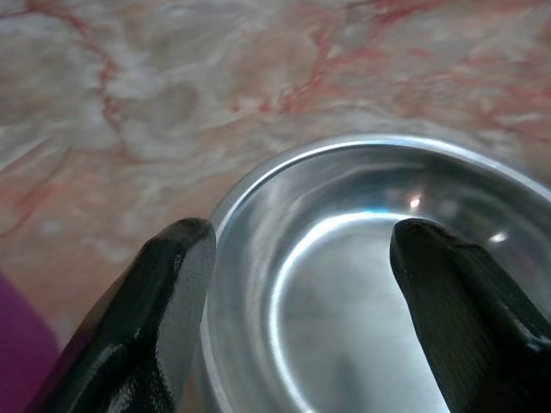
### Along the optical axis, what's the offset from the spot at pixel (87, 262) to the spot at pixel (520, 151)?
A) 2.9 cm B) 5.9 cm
B)

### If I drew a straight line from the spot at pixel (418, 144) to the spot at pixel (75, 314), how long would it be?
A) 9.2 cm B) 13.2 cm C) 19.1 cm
C)

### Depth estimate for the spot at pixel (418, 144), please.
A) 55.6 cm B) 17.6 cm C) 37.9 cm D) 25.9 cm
B)

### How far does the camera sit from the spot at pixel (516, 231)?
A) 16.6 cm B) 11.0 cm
A)

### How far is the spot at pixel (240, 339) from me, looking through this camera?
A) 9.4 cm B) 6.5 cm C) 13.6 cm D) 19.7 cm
C)

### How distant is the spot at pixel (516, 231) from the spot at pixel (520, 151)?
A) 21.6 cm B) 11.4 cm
B)

